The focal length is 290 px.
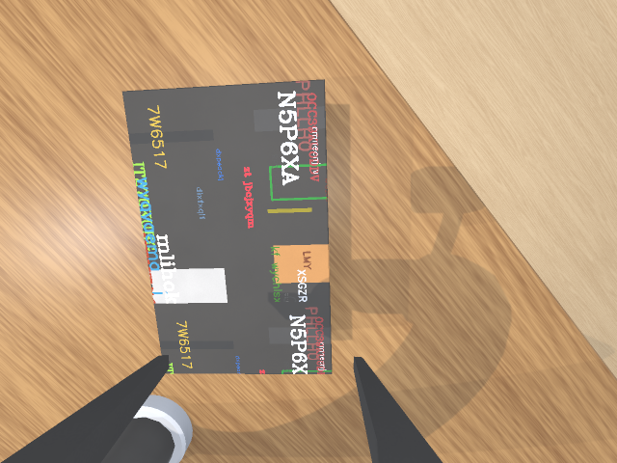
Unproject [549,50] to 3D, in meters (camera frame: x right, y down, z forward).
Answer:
(0.826, -0.621, 0.990)

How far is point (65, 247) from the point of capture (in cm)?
30.7

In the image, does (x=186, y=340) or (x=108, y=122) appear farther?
(x=108, y=122)

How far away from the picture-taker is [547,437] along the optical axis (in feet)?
1.047

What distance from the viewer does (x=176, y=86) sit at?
27.0cm

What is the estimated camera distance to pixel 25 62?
0.273 metres

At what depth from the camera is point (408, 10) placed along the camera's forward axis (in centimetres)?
98.9

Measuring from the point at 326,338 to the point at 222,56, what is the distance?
0.264 m

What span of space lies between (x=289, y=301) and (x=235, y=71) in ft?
0.694

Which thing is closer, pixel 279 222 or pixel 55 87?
pixel 279 222

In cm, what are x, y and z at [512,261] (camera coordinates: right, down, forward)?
(20.1, 3.0, 28.4)

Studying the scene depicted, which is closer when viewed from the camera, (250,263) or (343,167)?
(250,263)

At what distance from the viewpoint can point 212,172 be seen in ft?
0.700

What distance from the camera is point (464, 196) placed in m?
0.275

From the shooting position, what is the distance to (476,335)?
0.301m

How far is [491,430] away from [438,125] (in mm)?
991

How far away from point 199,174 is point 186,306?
10.7 cm

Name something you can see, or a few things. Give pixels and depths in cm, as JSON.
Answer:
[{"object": "box", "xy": [235, 225], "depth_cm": 22.0}]
